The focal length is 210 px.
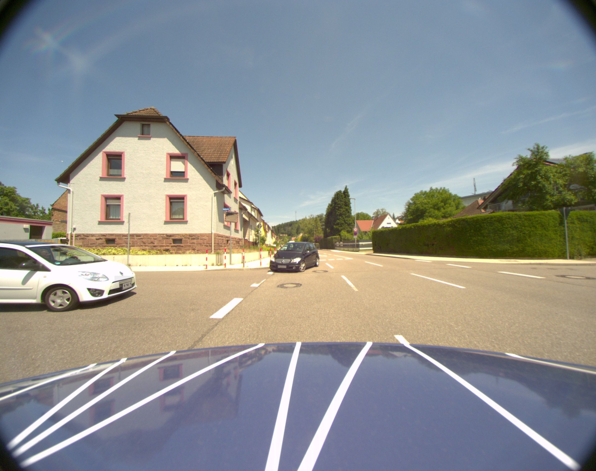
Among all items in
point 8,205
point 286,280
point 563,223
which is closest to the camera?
point 286,280

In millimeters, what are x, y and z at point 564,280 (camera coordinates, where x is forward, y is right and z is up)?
(7343, 9324, -1488)

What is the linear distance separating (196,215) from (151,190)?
324cm

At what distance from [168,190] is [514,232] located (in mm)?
22065

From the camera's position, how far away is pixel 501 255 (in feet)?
43.8

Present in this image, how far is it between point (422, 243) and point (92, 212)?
23442 millimetres

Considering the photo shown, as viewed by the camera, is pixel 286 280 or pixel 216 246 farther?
pixel 216 246

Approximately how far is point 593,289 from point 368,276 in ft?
20.6

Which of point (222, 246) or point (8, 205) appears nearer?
point (222, 246)

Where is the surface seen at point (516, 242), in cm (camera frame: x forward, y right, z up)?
(1300, 1350, -28)

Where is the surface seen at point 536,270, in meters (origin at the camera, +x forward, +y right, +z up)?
(9.80, 11.10, -1.51)

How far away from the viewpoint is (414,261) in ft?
47.8

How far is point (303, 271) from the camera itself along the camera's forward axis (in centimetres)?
1074

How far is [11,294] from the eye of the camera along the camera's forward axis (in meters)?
4.22

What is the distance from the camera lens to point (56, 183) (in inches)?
508

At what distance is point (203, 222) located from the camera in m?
13.6

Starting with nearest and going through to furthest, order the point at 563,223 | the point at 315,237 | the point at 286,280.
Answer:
the point at 286,280 < the point at 563,223 < the point at 315,237

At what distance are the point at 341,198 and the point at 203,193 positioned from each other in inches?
1503

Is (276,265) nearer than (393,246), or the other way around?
(276,265)

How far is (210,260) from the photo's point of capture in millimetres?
12695

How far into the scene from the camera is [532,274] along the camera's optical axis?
8633 mm

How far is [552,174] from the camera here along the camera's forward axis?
14.8 metres

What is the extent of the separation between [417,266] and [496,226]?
21.6ft
